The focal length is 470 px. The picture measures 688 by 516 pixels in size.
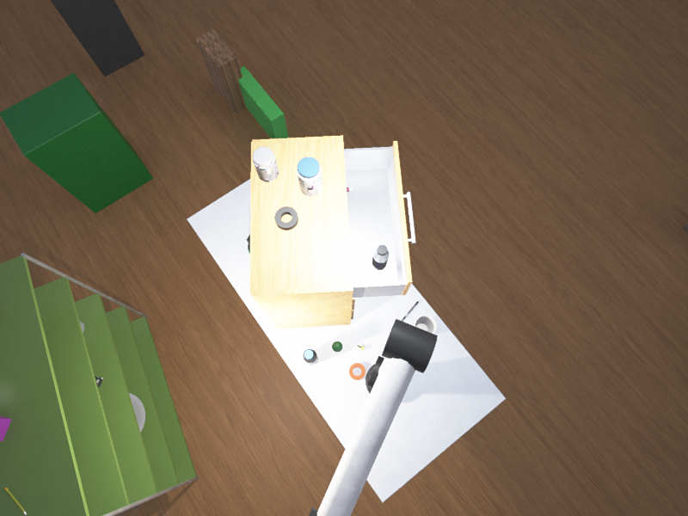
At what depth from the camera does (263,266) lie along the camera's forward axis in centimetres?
129.7

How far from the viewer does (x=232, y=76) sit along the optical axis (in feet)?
8.928

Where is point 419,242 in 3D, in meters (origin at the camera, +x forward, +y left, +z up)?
(2.727, -0.438, 0.088)

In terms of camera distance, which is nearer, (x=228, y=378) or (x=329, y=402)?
(x=329, y=402)

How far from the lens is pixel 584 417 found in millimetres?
2421

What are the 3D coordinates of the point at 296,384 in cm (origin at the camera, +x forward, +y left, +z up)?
(247.4, 25.2, -66.9)

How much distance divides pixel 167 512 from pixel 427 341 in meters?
1.850

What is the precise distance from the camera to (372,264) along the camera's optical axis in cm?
144.8

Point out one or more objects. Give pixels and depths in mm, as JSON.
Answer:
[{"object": "jar", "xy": [310, 176], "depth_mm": 1251}, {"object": "cup", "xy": [426, 323], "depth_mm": 1745}, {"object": "bottle", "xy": [380, 257], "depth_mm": 1365}]

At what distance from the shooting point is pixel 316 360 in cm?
166.5

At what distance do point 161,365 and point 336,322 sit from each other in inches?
50.88

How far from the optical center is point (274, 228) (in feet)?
4.371

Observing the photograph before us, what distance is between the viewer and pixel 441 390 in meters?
1.688

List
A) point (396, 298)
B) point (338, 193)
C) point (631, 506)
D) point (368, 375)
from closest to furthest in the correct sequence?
1. point (338, 193)
2. point (368, 375)
3. point (396, 298)
4. point (631, 506)

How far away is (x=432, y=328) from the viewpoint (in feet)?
5.588

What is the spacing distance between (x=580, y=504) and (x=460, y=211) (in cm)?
162.7

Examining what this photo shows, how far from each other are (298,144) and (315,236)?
0.306 meters
